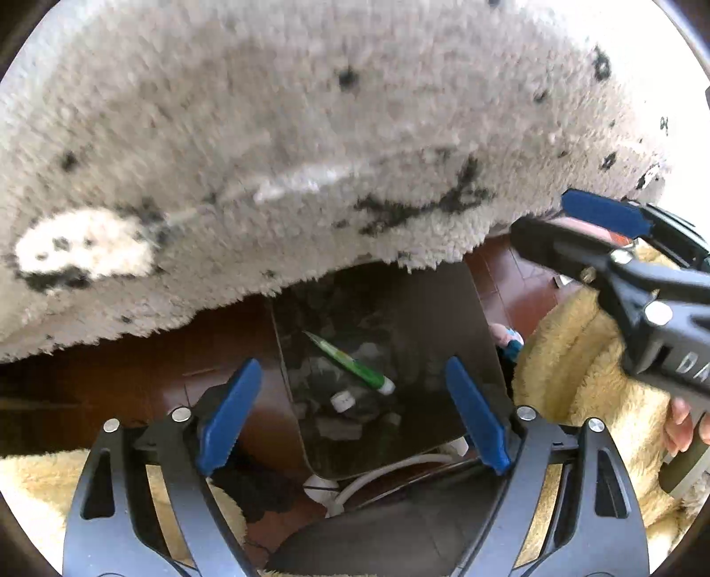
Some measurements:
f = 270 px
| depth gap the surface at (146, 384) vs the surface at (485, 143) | 10.1 inches. |
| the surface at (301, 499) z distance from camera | 14.1 inches. |
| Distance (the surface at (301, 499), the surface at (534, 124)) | 21.7 inches. |
